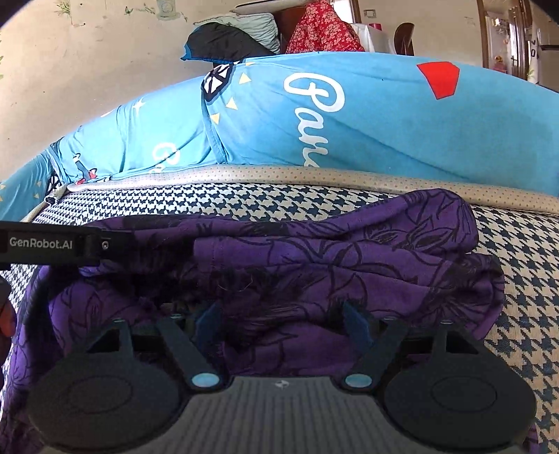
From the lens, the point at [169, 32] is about 110.7 centimetres away.
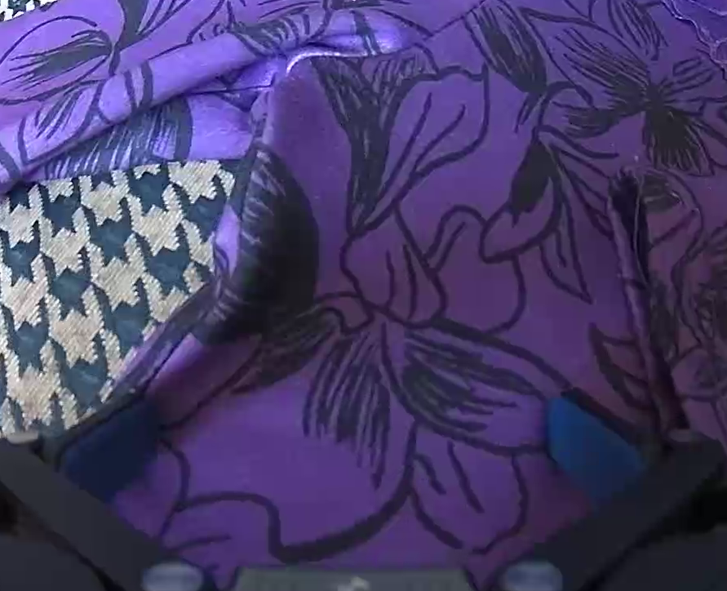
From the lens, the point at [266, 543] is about 13.3 centimetres away.
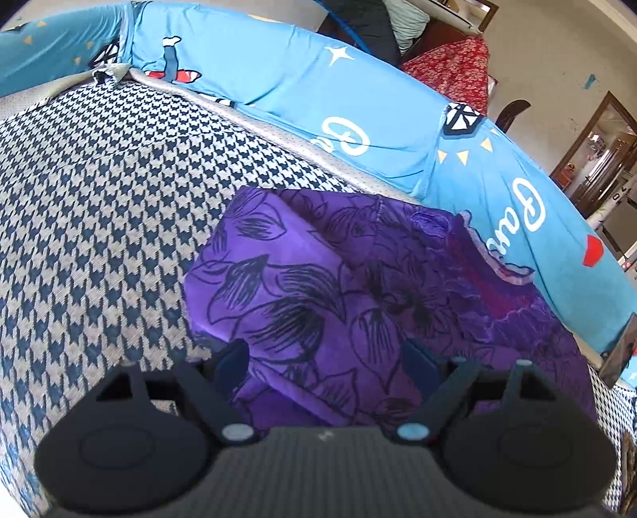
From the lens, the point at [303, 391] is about 18.8 centimetres away.
